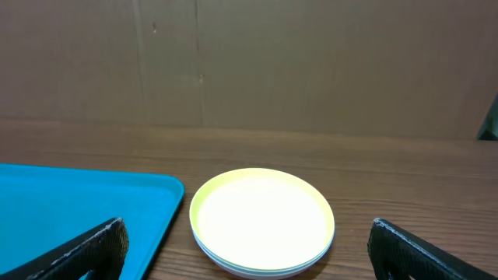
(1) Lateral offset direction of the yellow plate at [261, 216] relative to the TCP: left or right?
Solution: right
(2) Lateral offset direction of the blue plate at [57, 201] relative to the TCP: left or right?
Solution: left
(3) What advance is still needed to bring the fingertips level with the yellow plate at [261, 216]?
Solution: about 0.194 m
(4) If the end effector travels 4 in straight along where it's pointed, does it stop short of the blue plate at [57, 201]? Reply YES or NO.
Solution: YES
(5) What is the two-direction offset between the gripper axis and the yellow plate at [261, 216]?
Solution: 0.019 m right / 0.165 m down
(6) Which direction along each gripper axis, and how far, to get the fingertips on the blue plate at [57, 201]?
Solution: 0.287 m left / 0.171 m down / 0.231 m forward
